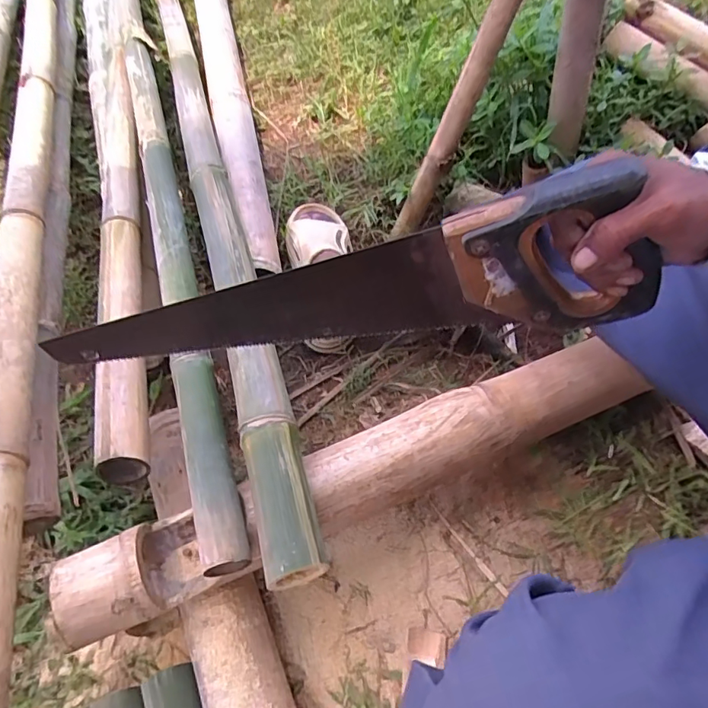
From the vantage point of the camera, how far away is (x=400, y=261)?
1.242 feet

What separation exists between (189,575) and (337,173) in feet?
2.332

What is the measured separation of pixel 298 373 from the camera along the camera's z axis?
810mm

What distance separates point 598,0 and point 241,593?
86.3 centimetres

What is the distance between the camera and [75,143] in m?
1.084

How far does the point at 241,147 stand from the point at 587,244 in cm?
71.8

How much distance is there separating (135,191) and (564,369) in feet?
2.334

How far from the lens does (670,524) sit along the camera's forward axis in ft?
1.976

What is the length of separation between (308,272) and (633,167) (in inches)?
8.85

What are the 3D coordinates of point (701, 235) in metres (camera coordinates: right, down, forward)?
(0.216, -0.074, 0.317)

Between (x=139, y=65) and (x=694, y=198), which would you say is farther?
(x=139, y=65)

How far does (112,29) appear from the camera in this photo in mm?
1229

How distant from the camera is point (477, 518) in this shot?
642 mm

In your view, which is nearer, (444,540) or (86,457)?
(444,540)

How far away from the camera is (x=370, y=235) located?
2.897ft

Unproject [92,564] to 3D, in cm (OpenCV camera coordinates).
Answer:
(-25.4, 20.4, 49.4)

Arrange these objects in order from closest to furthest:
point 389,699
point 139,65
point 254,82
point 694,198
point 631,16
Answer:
1. point 694,198
2. point 389,699
3. point 631,16
4. point 139,65
5. point 254,82

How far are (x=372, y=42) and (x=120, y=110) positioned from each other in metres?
0.507

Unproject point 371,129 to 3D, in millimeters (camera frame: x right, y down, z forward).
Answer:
(33, -413, 934)

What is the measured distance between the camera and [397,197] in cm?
85.9

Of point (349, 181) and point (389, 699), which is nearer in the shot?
point (389, 699)

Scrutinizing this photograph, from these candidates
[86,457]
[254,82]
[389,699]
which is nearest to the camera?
[389,699]

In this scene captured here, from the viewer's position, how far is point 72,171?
104.0 centimetres
